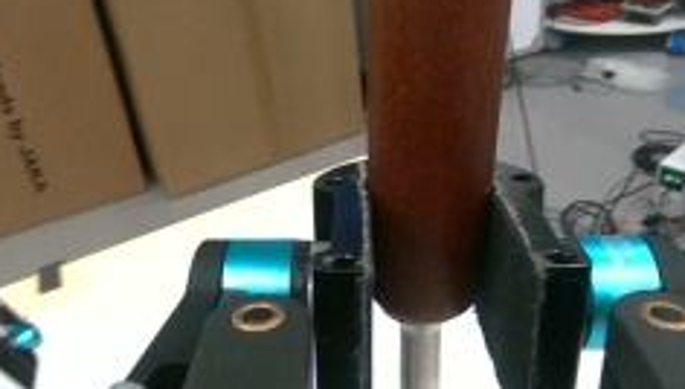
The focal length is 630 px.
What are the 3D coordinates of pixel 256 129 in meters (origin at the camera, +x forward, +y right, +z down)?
(2.073, -0.278, -0.214)

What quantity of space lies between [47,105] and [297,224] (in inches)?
55.92

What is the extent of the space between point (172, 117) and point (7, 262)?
2.015 feet

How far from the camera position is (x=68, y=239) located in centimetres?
185.6

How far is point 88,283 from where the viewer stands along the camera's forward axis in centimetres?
62.8

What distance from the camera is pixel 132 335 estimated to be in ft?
1.77

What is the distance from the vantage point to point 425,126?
0.282 ft

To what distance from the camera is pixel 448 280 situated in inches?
3.83

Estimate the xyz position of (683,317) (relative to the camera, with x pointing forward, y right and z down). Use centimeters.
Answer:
(6.5, 3.6, 1.3)

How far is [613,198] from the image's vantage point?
180.1 centimetres

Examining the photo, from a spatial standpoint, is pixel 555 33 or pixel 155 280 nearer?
pixel 155 280

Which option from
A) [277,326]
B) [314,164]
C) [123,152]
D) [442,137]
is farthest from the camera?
[314,164]

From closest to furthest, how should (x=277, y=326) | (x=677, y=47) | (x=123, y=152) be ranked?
1. (x=277, y=326)
2. (x=123, y=152)
3. (x=677, y=47)

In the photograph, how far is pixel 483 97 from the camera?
0.09 meters

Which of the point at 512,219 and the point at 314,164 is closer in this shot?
the point at 512,219

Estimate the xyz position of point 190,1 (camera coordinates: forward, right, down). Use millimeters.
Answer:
(1802, -432, -550)

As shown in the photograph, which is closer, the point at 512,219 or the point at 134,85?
the point at 512,219

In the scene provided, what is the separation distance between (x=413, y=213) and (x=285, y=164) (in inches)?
82.13

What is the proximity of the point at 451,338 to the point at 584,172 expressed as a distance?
162.8 cm

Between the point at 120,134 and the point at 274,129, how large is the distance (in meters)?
0.48

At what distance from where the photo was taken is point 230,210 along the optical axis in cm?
70.8

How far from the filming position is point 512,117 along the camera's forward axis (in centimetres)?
233.6

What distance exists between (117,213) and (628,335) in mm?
2030
